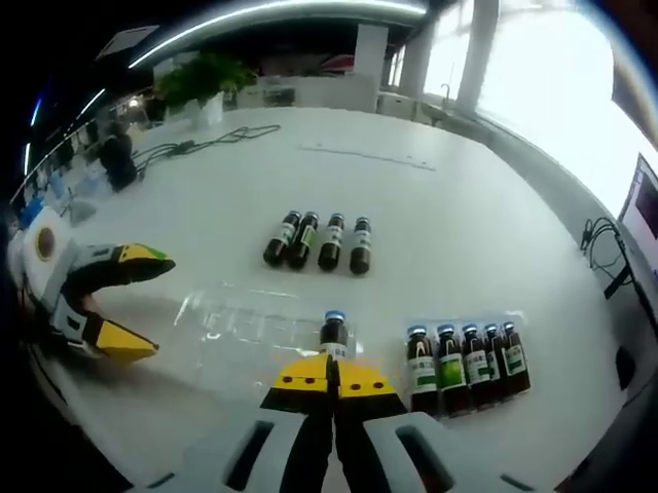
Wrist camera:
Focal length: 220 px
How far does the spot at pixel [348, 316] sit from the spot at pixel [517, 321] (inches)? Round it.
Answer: 7 inches
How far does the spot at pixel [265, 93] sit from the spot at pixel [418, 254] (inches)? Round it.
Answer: 170 inches
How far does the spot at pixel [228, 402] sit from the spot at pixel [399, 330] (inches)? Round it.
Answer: 5 inches
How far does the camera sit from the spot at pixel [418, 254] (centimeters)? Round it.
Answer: 22 centimeters
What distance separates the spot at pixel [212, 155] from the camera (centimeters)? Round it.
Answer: 39 centimeters
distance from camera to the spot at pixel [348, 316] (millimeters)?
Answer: 166 millimeters
